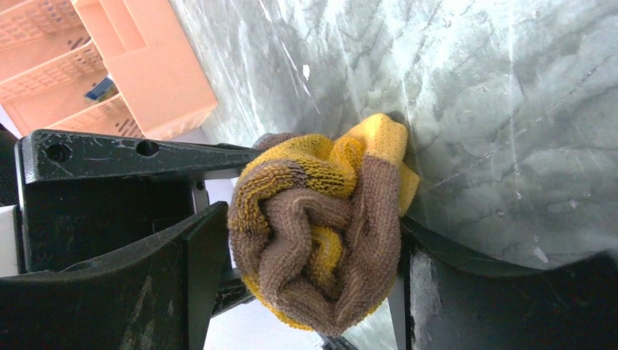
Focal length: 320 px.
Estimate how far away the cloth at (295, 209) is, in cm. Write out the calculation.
Real size ≈ 5.2 cm
Opposite edges: (233, 194), (400, 236)
Size in the image = sqrt((400 - 233)^2 + (236 - 194)^2) = 172 px
Depth = focal length * real size / size in the image = 320 * 5.2 / 172 = 9.7 cm
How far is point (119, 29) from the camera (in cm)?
33.6
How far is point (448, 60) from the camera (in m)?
0.08
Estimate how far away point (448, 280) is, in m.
0.07
